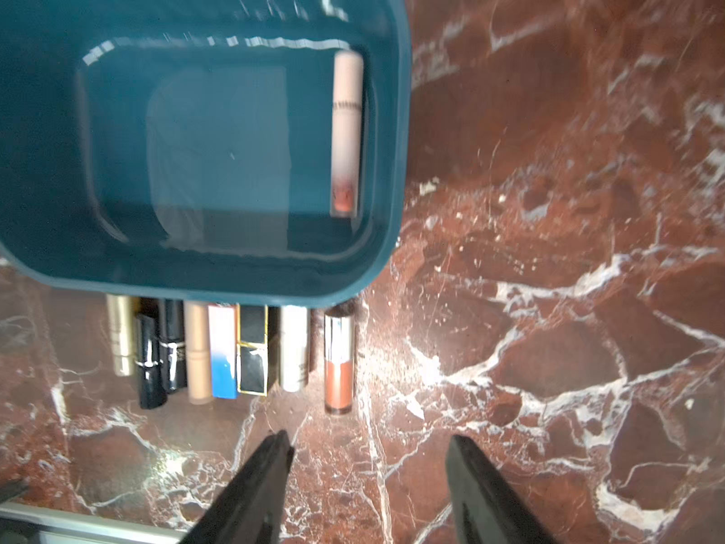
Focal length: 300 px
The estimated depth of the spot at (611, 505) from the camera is 243 millimetres.
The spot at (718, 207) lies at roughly 197 millimetres from the camera.
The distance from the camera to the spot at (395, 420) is 250 millimetres.
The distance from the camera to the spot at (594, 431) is 233 millimetres.
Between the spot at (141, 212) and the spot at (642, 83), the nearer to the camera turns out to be the spot at (642, 83).
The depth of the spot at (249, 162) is 220 millimetres.
